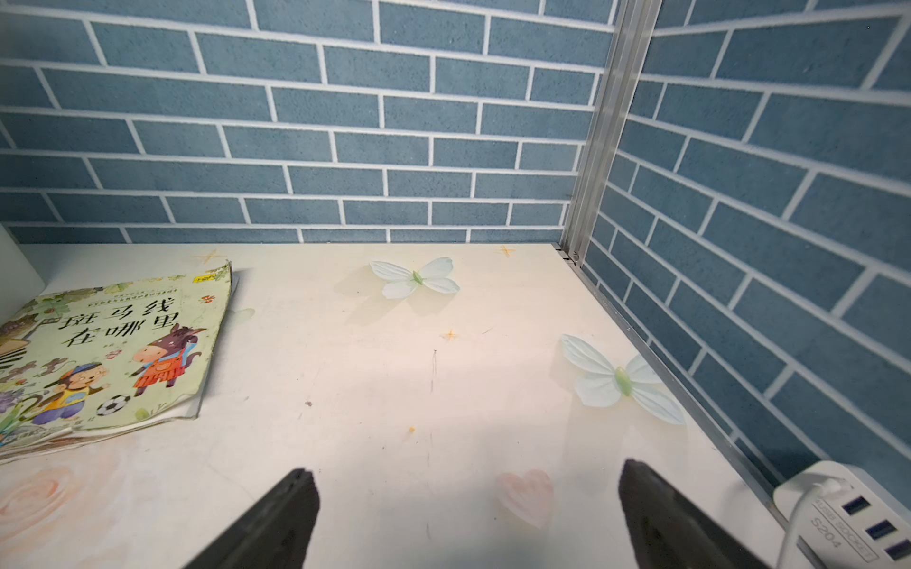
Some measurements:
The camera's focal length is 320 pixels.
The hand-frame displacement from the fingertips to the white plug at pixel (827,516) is 9.3 inches right, 4.9 inches down and 2.5 inches forward.
